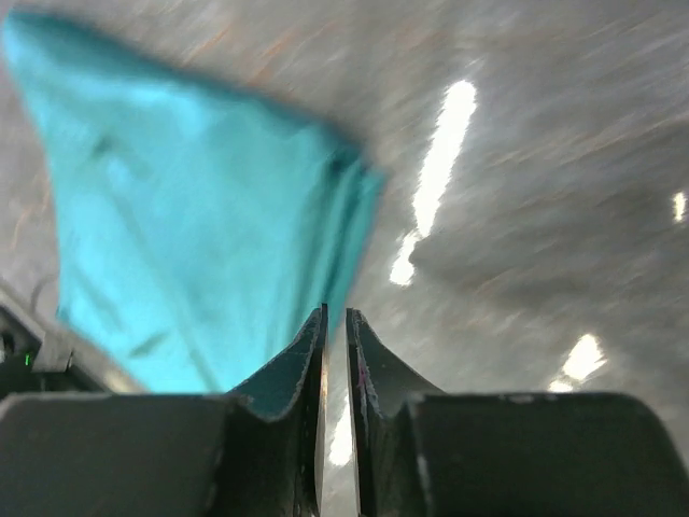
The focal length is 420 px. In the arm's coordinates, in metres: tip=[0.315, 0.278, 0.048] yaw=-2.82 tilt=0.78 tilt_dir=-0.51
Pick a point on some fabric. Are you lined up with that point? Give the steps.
Fabric: pixel (213, 209)
Where the gripper would land, going straight down: (385, 285)
Gap right in the image ≈ -0.102 m
Gap up in the image ≈ 0.021 m
Image right, in the arm's axes = (cos(yaw), sin(yaw)) = (cos(-2.82), sin(-2.82)) = (-0.949, -0.316)
Image up, in the arm's axes = (-sin(yaw), cos(yaw)) = (0.316, -0.949)
Move = gap right × image right + gap up × image up = -0.102 × (-0.949, -0.316) + 0.021 × (0.316, -0.949) = (0.103, 0.012) m
Goal = tip + move = (0.315, 0.278) + (0.103, 0.012) = (0.418, 0.290) m
Length of the move = √(0.103² + 0.012²) = 0.104 m
Lined up (within 0.02 m)? 0.104 ≥ 0.02, so no
